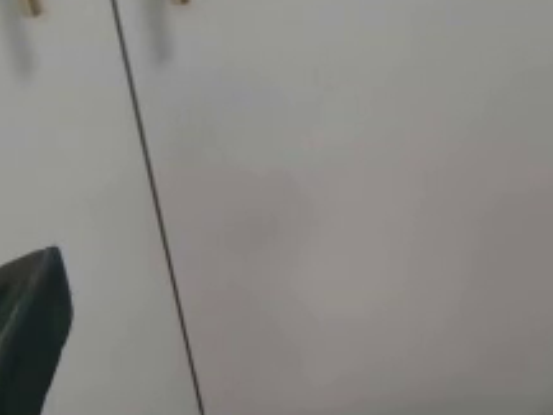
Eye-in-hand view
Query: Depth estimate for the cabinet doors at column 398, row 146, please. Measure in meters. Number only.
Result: 0.580
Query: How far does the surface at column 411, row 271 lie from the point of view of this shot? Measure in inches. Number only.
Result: 25.5
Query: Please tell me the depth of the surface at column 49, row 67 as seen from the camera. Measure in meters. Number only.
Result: 0.521
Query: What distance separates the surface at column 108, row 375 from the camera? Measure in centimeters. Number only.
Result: 67.7
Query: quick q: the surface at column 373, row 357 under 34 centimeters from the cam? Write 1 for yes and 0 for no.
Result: 0
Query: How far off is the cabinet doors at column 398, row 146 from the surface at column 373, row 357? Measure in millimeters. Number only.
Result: 207
